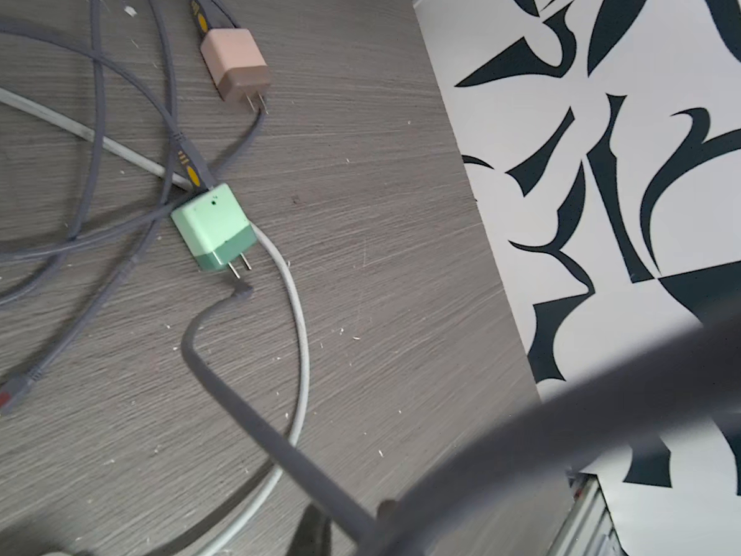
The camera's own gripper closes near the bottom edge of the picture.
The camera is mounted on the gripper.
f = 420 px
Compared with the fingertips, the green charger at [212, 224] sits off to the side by 9.0 cm left.
